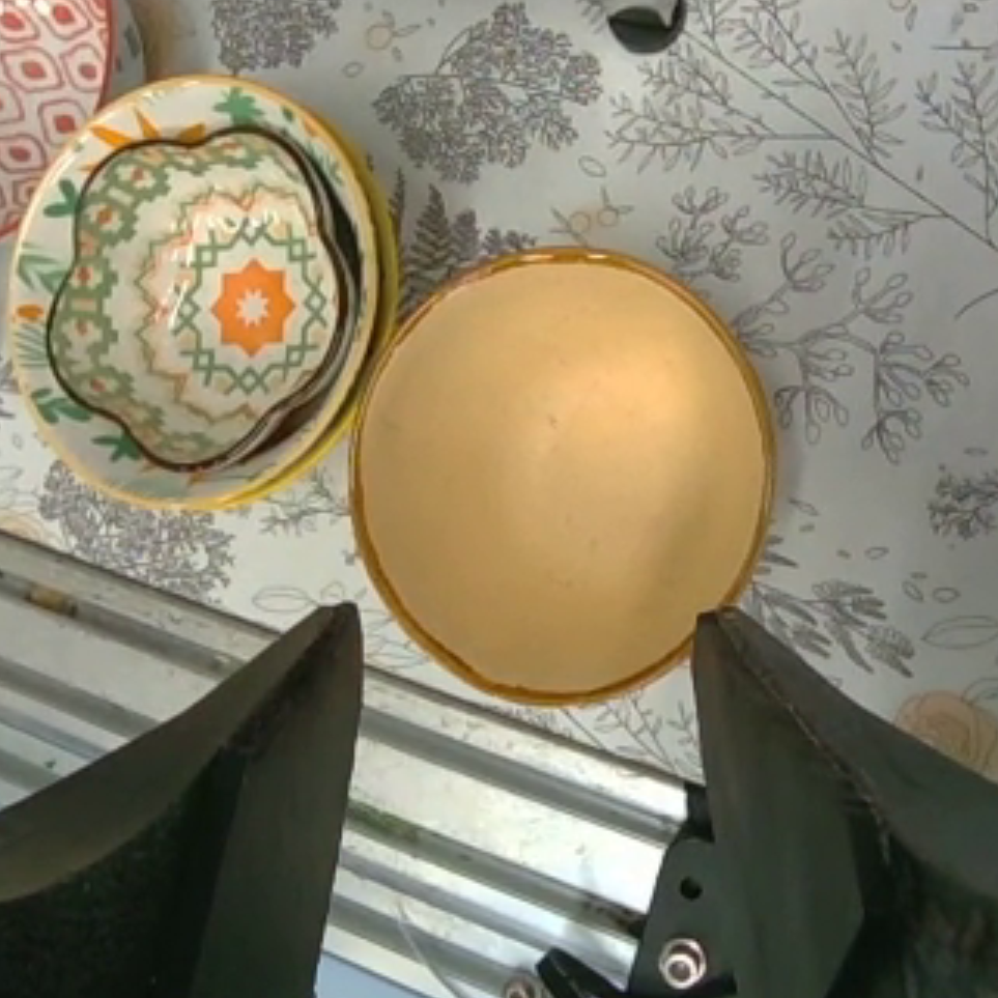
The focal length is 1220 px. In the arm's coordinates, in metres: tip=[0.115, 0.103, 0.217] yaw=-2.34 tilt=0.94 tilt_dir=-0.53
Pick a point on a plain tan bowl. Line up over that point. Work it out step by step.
Plain tan bowl: at (564, 474)
Where the gripper would land: (728, 519)
Gap right in the picture ≈ -0.054 m
Gap up in the picture ≈ 0.011 m
Picture right, in the arm's axes = (cos(yaw), sin(yaw)) = (cos(-2.34), sin(-2.34)) = (-0.696, -0.718)
Picture up, in the arm's axes = (-sin(yaw), cos(yaw)) = (0.718, -0.696)
Move = gap right × picture right + gap up × picture up = -0.054 × (-0.696, -0.718) + 0.011 × (0.718, -0.696) = (0.045, 0.031) m
New position = tip + move = (0.115, 0.103) + (0.045, 0.031) = (0.160, 0.134) m
Length of the move = √(0.045² + 0.031²) = 0.055 m
Lined up already (within 0.02 m)? 0.055 ≥ 0.02, so no
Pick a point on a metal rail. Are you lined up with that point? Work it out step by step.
Metal rail: at (82, 635)
Where the gripper would land: (728, 519)
Gap right in the picture ≈ -0.231 m
Gap up in the picture ≈ -0.045 m
Picture right, in the arm's axes = (cos(yaw), sin(yaw)) = (cos(-2.34), sin(-2.34)) = (-0.696, -0.718)
Picture up, in the arm's axes = (-sin(yaw), cos(yaw)) = (0.718, -0.696)
Move = gap right × picture right + gap up × picture up = -0.231 × (-0.696, -0.718) + (-0.045) × (0.718, -0.696) = (0.128, 0.197) m
New position = tip + move = (0.115, 0.103) + (0.128, 0.197) = (0.243, 0.300) m
Length of the move = √(0.128² + 0.197²) = 0.235 m
Lined up (within 0.02 m)? 0.235 ≥ 0.02, so no
